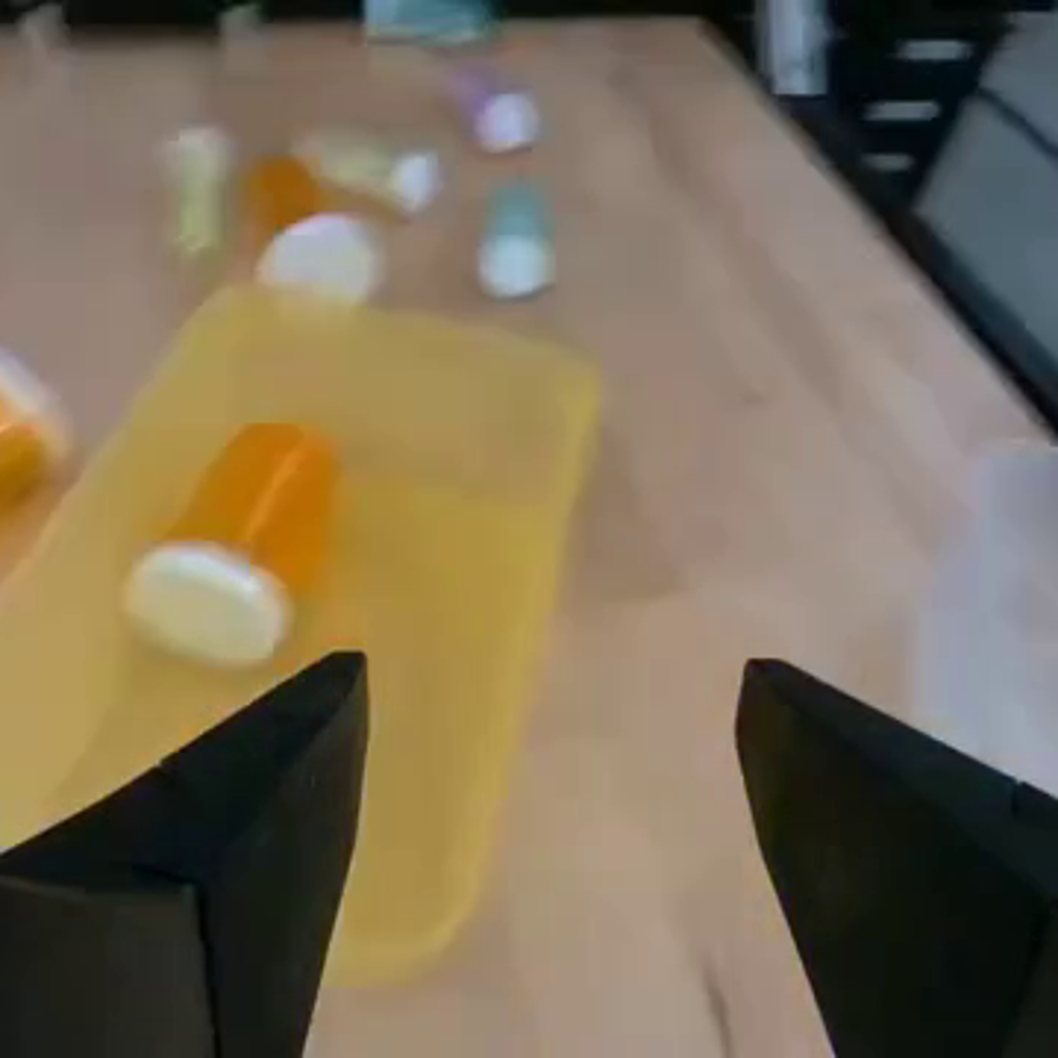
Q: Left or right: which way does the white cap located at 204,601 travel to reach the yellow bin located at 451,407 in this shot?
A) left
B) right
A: B) right
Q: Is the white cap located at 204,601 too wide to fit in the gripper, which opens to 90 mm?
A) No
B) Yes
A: A) No
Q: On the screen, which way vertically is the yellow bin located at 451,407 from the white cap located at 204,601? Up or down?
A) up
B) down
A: A) up
